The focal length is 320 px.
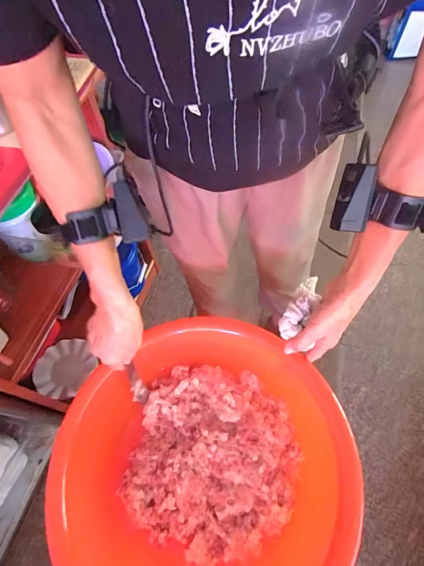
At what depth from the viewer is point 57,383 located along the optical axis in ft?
2.956

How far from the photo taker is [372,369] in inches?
39.69

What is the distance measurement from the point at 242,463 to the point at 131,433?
0.655ft

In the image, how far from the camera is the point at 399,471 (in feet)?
2.842

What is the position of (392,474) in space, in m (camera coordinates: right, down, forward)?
(0.494, 0.523, 0.865)

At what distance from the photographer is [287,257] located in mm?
629

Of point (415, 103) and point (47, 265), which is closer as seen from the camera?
point (415, 103)

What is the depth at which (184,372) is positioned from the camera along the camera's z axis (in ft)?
1.847

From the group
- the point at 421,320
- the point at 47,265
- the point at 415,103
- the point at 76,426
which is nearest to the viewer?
the point at 415,103

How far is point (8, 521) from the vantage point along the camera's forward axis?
76.6cm

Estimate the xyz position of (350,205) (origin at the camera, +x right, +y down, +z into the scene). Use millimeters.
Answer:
(143, -80, 327)

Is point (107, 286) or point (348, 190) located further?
point (107, 286)

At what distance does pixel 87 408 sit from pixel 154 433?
0.428ft

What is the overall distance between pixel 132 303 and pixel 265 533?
383 millimetres

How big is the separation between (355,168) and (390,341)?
0.910 meters

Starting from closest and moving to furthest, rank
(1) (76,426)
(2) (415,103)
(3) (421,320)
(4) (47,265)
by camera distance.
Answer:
(2) (415,103) < (1) (76,426) < (4) (47,265) < (3) (421,320)

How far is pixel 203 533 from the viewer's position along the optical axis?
45.4 cm

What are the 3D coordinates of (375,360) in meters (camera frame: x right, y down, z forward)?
(0.530, 0.250, 1.024)

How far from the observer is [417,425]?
3.038 ft

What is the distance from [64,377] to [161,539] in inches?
23.28

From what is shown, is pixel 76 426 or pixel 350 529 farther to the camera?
pixel 76 426

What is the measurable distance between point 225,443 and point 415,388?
80.6cm

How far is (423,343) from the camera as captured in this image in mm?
1063
